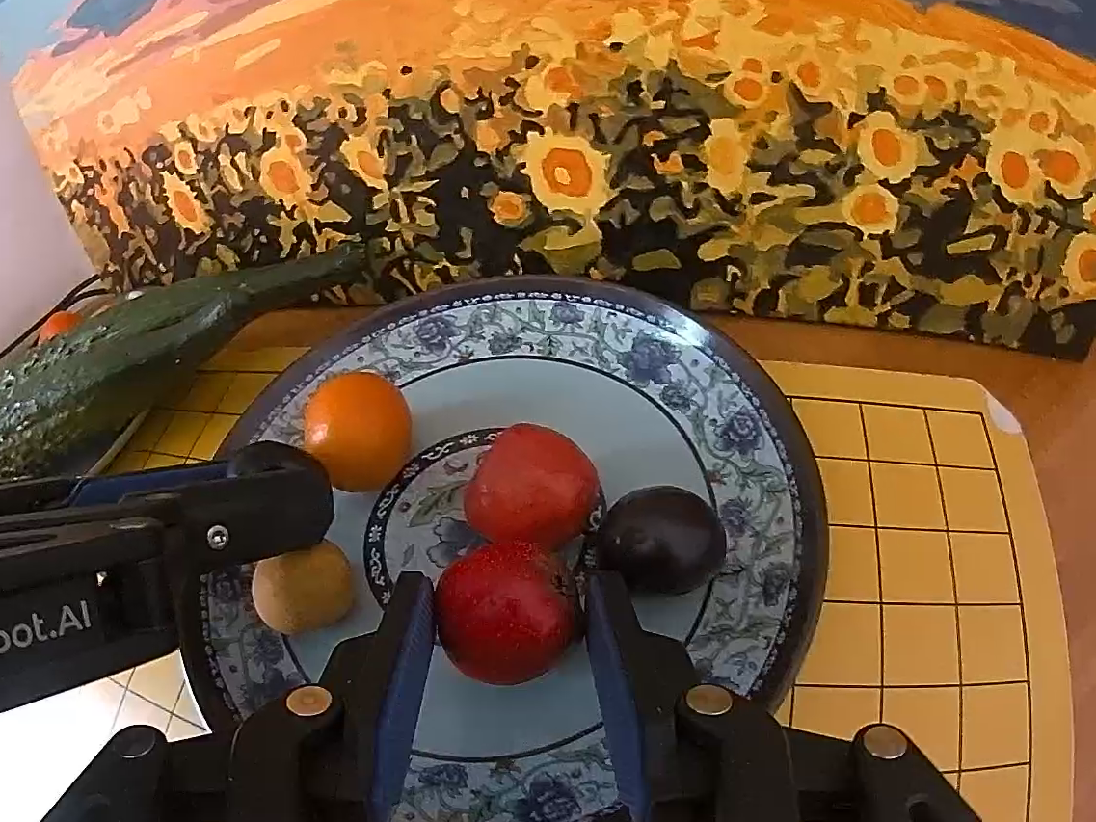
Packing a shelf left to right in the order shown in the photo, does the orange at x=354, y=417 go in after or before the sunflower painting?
Before
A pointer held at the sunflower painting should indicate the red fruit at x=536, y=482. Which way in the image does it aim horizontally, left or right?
Left
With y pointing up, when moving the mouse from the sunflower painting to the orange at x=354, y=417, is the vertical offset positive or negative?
Negative
